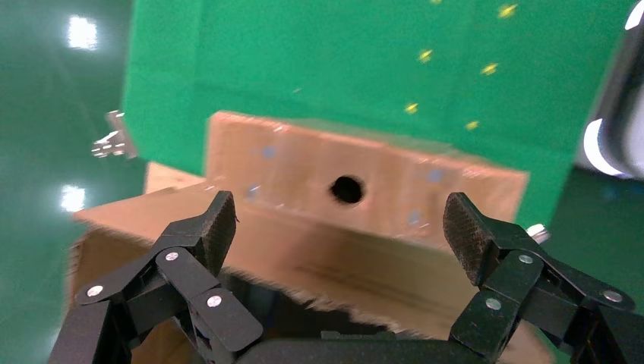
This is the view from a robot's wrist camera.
Prompt: How much farther than the spot at 413,44 is the spot at 38,48 from the camera? In cm, please. No need to be exact. Number only.
Response: 9

Prompt: How much farther than the spot at 577,93 is the spot at 34,220 from the camera? In cm, please. No need to be exact. Number only.
Response: 12

Prompt: How much farther than the spot at 309,22 is the spot at 55,108 from the camera? In cm, please. No need to be exact. Number only.
Response: 9

Prompt: At what distance from the camera does the spot at 213,76 appear? In cm, please. No need to be exact. Number only.
Response: 43

Prompt: What's the length of the vector from the spot at 34,220 to the spot at 309,22? In cm, please. No need to be exact. Number only.
Response: 53

